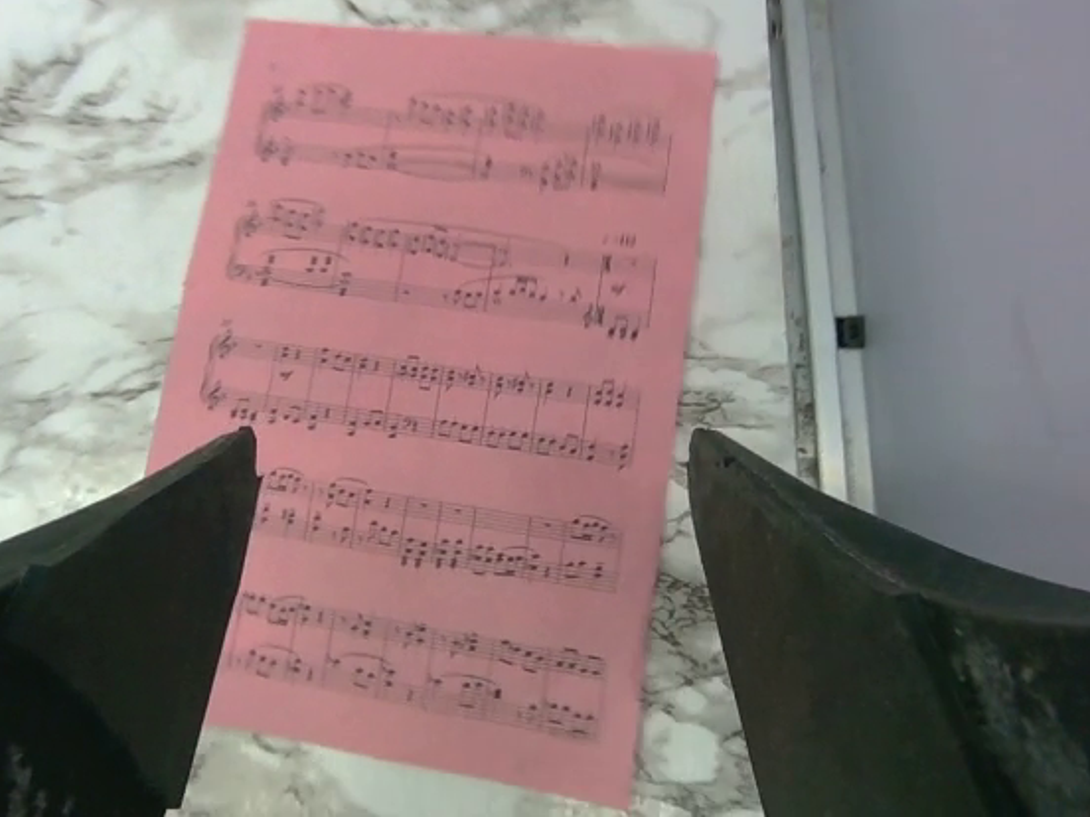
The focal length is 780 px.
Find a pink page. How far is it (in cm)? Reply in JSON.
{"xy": [439, 302], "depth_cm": 32.0}
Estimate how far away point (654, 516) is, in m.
0.297
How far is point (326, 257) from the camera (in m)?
0.328
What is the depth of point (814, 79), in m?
0.329
